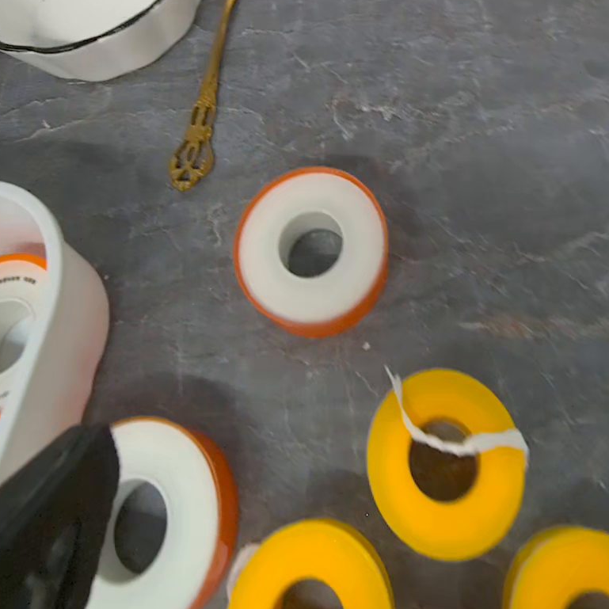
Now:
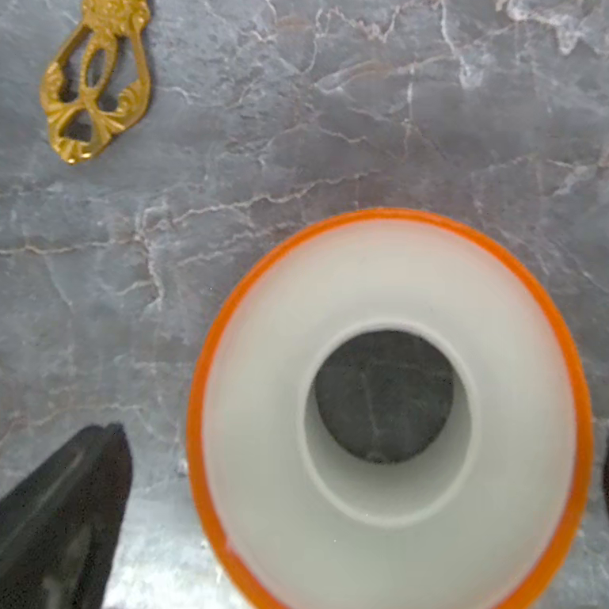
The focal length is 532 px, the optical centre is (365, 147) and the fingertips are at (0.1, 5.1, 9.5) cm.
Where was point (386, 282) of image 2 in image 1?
[308, 195]
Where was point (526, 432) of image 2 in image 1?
[365, 242]
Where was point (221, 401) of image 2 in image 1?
[245, 249]
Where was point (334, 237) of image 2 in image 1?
[286, 183]
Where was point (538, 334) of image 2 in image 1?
[367, 205]
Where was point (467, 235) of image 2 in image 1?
[341, 175]
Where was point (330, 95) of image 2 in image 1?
[289, 151]
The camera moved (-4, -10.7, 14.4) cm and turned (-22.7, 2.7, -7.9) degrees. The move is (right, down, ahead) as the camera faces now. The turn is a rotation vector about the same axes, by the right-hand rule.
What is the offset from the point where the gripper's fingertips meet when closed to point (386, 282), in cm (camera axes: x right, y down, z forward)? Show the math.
In image 1: (308, 195)
Lens distortion: small
Corrected for the turn = (308, 195) rotated by (22.7, -2.7, 7.9) degrees = (288, -32)
Disparity in y = -32 - 282 = -314 px
Pixels from centre = -32 - 147 = -179 px
Depth = (focal length · move down - pixels from centre · move ahead) / disparity = (532 · (-10.7) - (-179) · 14.4) / (-314) = (-5692.4 - (-2577.6)) / (-314) = -3114.8 / (-314) = 9.9 cm
Right of the camera ≈ 0.4 cm
Down from the camera ≈ 2.3 cm
Offset = (right, down, depth) - fingertips = (0.4, 2.3, 9.9) - (0.1, 5.1, 9.5) = (0.3, -2.8, 0.4) cm
Between the fingers? no
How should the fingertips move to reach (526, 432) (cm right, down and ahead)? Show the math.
In image 1: (365, 242)
Lens distortion: small
Corrected for the turn = (365, 242) rotated by (22.7, -2.7, 7.9) degrees = (341, 26)
Disparity in y = 26 - 432 = -406 px
Pixels from centre = 26 - 147 = -121 px
Depth = (focal length · move down - pixels from centre · move ahead) / disparity = (532 · (-10.7) - (-121) · 14.4) / (-406) = (-5692.4 - (-1742.4)) / (-406) = -3950 / (-406) = 9.7 cm
Right of the camera ≈ 3.0 cm
Down from the camera ≈ 4.9 cm
Offset = (right, down, depth) - fingertips = (3.0, 4.9, 9.7) - (0.1, 5.1, 9.5) = (2.9, -0.2, 0.2) cm
Between the fingers? maybe
